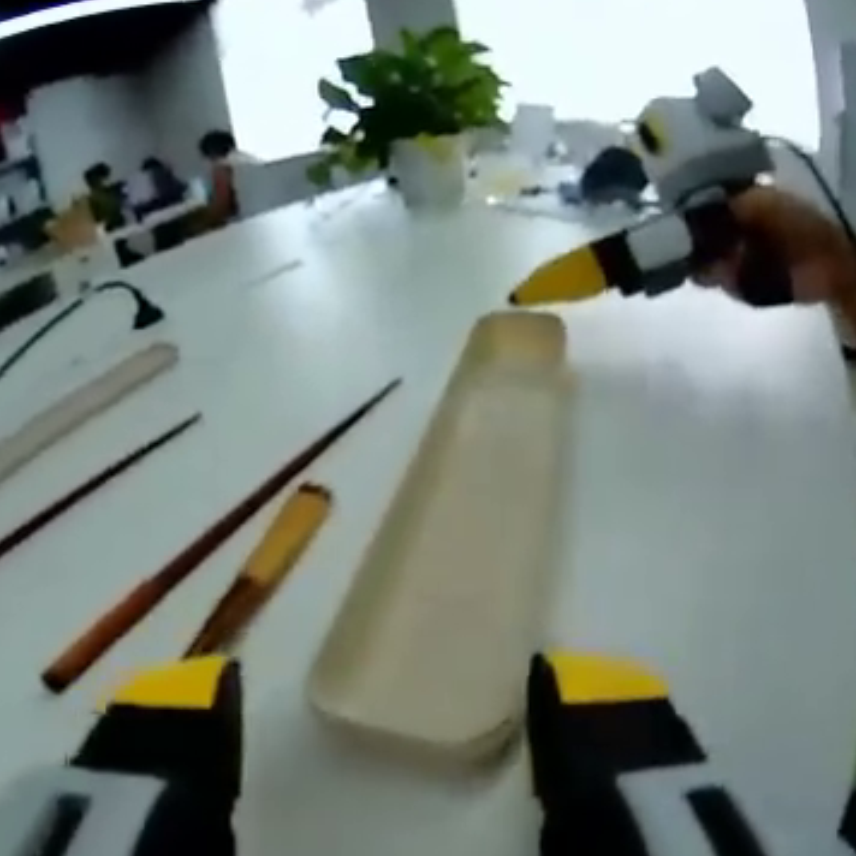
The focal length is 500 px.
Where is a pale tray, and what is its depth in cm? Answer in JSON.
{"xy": [419, 667], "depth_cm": 13.2}
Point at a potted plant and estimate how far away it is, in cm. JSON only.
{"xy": [414, 97], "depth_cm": 77.1}
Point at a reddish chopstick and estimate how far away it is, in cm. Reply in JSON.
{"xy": [126, 614], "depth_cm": 15.8}
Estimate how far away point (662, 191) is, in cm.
24.8
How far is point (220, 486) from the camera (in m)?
0.223
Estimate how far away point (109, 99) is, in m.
3.623
